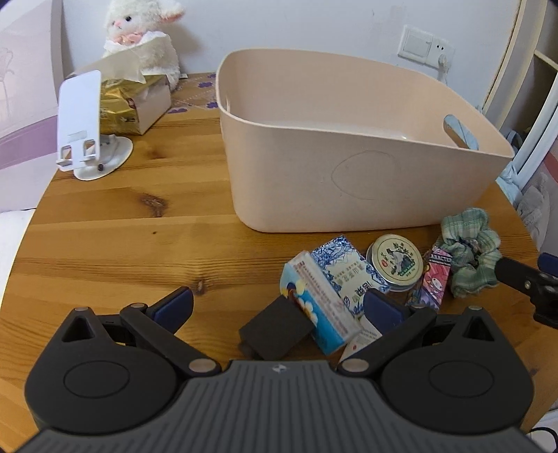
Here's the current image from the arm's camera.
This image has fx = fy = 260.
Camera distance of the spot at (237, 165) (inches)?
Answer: 6.8 in
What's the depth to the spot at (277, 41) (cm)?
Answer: 46.1 cm
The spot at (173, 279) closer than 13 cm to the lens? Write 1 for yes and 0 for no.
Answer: 0
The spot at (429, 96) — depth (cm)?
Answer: 29.8 cm
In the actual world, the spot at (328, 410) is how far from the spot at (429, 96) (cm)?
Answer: 40.1 cm
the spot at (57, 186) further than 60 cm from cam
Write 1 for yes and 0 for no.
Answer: 0
